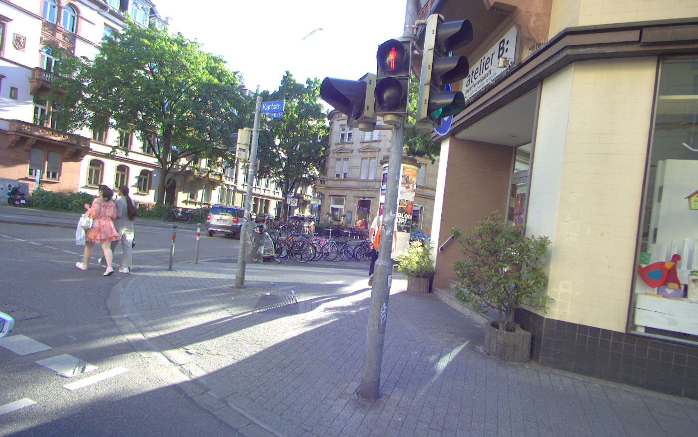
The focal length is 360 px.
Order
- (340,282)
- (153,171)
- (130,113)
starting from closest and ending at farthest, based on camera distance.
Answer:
(340,282) < (130,113) < (153,171)

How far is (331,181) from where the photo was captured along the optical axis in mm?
37552

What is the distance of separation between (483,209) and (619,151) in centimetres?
369

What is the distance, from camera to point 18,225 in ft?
42.1

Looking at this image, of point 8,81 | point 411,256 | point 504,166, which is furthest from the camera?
point 8,81

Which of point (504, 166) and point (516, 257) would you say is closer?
point (516, 257)

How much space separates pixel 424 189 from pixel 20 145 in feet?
107

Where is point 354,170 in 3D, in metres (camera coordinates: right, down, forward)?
(0.45, -5.49, 35.59)

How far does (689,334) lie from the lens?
3.47m

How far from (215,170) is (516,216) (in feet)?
120

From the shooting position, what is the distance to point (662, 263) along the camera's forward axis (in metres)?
3.97

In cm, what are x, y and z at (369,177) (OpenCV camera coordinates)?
(184, -472, 3454)

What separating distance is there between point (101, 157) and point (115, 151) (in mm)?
5201

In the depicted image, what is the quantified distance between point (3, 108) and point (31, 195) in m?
6.16

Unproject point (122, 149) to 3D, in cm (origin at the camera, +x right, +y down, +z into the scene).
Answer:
(-2163, -720, 3401)

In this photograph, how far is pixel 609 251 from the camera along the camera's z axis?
12.3 ft

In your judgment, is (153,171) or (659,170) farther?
(153,171)

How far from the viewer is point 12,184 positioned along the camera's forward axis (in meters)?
23.1

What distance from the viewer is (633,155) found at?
12.1ft

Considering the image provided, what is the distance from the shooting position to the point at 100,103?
2295 centimetres

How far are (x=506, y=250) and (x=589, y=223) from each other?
0.86 metres

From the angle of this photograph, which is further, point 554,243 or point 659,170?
point 659,170

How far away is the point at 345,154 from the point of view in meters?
36.5
